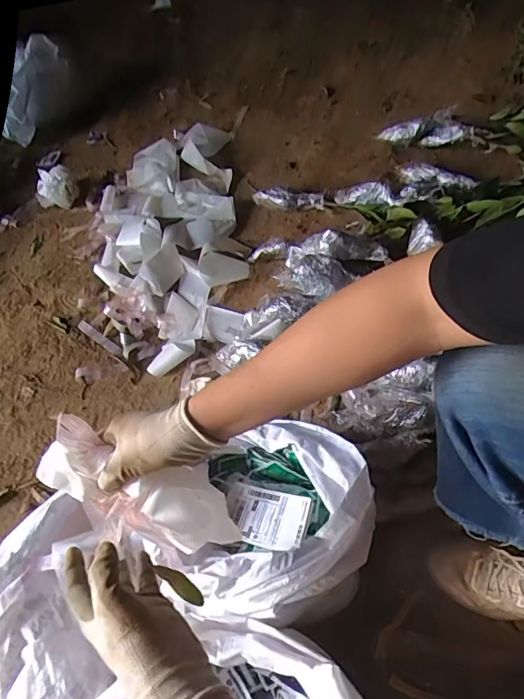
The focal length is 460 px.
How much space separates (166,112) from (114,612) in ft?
4.803

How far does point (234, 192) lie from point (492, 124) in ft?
2.059

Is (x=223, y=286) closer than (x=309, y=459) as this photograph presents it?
No

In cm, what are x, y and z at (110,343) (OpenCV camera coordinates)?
(-32.2, -1.4, 98.9)

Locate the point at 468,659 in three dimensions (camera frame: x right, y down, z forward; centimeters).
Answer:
(27.7, 41.6, 62.3)

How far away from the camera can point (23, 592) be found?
23.73 inches

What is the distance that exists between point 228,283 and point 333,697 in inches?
29.48

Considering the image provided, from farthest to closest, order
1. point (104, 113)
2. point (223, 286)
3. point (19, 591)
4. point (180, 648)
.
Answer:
point (104, 113) → point (223, 286) → point (19, 591) → point (180, 648)

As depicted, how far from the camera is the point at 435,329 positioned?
0.334m

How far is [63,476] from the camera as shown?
0.466 metres

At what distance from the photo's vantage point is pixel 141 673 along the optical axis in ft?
1.034

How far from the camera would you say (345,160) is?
45.53 inches

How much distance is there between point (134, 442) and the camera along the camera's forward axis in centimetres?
43.0

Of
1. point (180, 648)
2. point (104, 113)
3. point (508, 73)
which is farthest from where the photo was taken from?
point (104, 113)

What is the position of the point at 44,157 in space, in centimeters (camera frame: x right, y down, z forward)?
(-63.1, -55.6, 134.9)

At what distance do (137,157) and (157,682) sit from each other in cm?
123.8

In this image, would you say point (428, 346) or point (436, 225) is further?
point (436, 225)

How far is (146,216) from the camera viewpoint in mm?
1121

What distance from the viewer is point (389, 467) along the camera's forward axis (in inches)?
28.67

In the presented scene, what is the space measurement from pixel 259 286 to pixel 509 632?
0.714 meters

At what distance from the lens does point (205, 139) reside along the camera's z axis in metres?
1.296

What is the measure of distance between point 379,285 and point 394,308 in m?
0.020

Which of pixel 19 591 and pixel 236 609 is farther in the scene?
pixel 19 591
